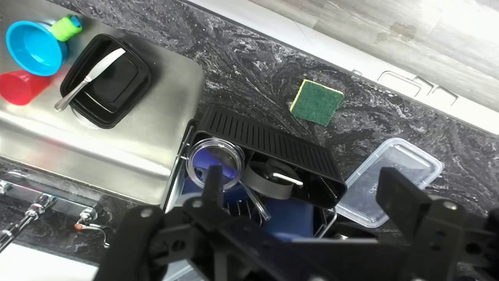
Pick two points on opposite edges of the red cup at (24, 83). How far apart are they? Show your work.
Real span ≈ 8.1 cm
Endpoints: (20, 105), (27, 72)
Apparent span = √((27 − 20)² + (105 − 72)²) = 34 px
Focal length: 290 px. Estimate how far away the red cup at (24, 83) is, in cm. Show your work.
Depth = focal length × real span ÷ apparent span = 290 × 8.1 ÷ 34 = 69.1 cm
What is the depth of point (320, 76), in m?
0.54
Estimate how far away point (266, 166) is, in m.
0.42
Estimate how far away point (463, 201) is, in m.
0.68
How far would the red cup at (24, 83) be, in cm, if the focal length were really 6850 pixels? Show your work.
Depth = focal length × real span ÷ apparent span = 6850 × 8.1 ÷ 34 = 1631.9 cm
